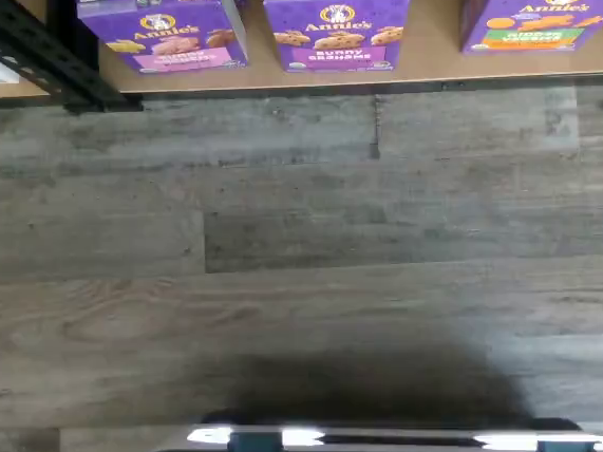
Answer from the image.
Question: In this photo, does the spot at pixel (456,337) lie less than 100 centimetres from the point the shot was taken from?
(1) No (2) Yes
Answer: 2

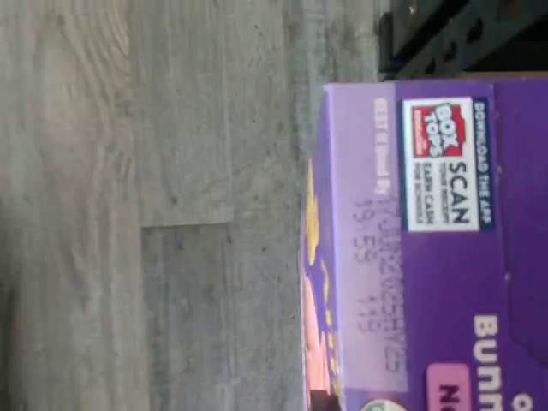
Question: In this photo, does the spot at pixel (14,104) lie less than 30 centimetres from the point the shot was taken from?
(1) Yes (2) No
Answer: 2

